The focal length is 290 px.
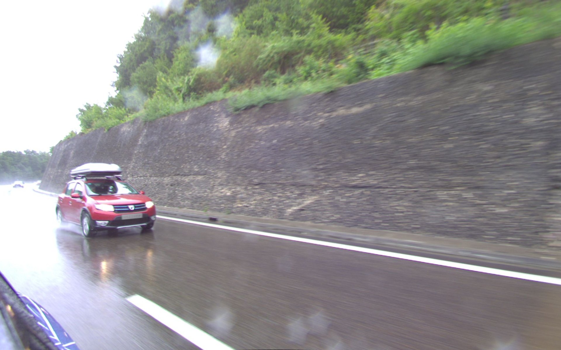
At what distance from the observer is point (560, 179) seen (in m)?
5.27

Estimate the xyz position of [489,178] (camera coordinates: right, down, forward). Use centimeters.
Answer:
(437, 9, 598)

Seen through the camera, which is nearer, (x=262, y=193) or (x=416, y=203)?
(x=416, y=203)

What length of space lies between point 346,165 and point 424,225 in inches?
101

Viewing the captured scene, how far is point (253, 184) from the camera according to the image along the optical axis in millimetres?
10572

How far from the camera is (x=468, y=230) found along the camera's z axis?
6.00 m

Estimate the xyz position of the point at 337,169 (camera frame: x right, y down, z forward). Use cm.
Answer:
(175, -12, 837)

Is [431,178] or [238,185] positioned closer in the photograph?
[431,178]

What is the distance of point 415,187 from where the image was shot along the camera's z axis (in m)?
6.83

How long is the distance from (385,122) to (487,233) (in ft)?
11.2

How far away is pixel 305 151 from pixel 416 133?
333 centimetres

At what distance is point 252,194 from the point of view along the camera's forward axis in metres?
10.5

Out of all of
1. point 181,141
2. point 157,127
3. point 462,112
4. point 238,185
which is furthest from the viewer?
point 157,127

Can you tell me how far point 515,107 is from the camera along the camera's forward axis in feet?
19.7

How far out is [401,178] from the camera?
712cm

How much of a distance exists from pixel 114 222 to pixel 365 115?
8806mm

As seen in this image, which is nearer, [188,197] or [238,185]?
[238,185]

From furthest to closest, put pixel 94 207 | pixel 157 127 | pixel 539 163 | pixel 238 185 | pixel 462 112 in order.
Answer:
pixel 157 127 → pixel 238 185 → pixel 94 207 → pixel 462 112 → pixel 539 163

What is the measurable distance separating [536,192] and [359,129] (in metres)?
4.05

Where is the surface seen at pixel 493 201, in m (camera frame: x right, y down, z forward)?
(4.32, 0.54, 5.81)

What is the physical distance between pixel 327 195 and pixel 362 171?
1184mm

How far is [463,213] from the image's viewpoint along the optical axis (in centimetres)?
608

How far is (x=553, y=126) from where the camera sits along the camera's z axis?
5.53 meters
